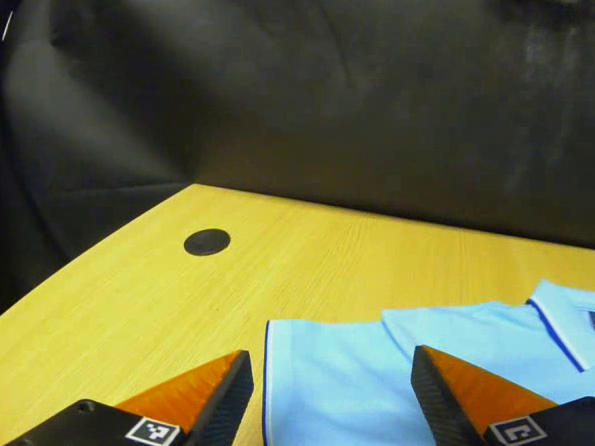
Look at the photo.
**Question:** So which is further, the point at (513, 427) or the point at (192, 229)?
**Answer:** the point at (192, 229)

**Question:** So which is further, the point at (140, 168) or the point at (461, 193)?
**Answer:** the point at (140, 168)

**Question:** So which is further, the point at (441, 275) or the point at (434, 230)?
**Answer:** the point at (434, 230)

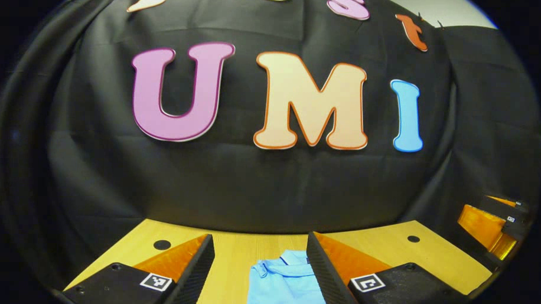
**Question:** So which is further, the point at (336, 46) or the point at (383, 225)?
**Answer:** the point at (383, 225)

**Question:** So which is further, the point at (361, 224) or the point at (265, 92)?
**Answer:** the point at (361, 224)

